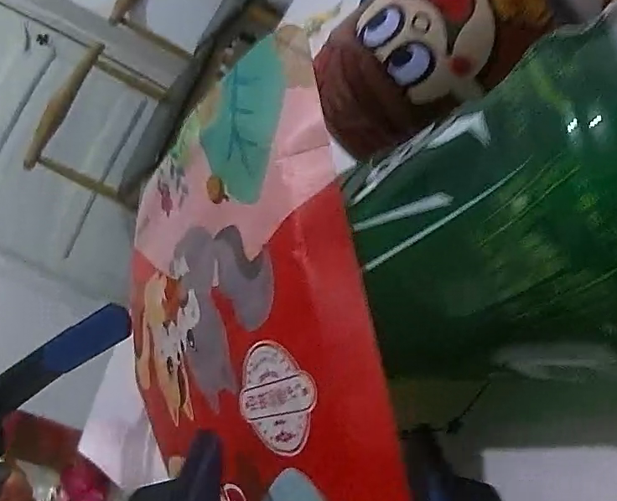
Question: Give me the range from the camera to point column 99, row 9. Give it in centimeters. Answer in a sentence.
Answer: The camera is separated from point column 99, row 9 by 141.1 cm.

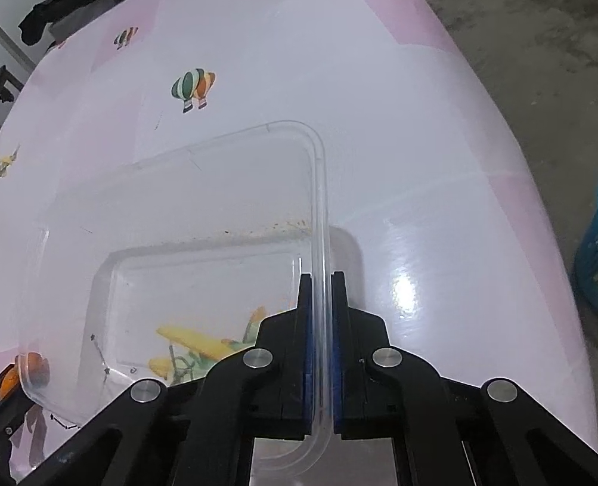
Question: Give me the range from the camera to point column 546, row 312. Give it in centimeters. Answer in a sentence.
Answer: The camera is separated from point column 546, row 312 by 14.3 cm.

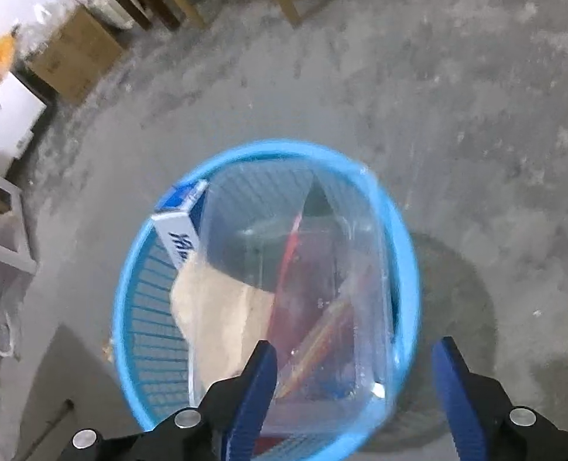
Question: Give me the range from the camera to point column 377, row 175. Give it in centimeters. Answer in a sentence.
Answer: The camera is separated from point column 377, row 175 by 52.4 cm.

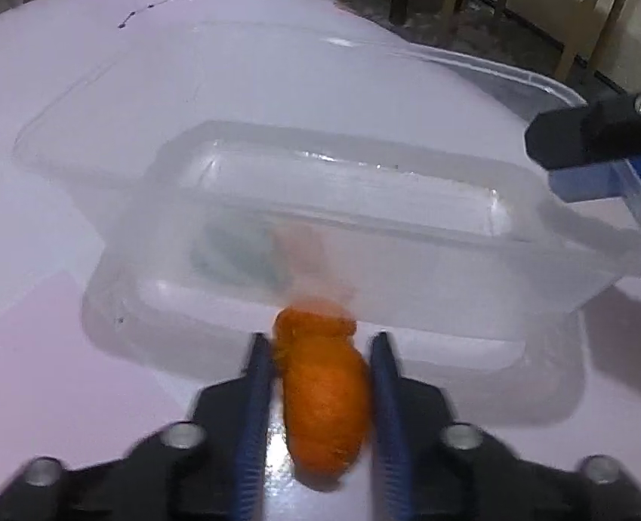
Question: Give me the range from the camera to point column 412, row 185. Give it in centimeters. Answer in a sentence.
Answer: The camera is separated from point column 412, row 185 by 18.2 cm.

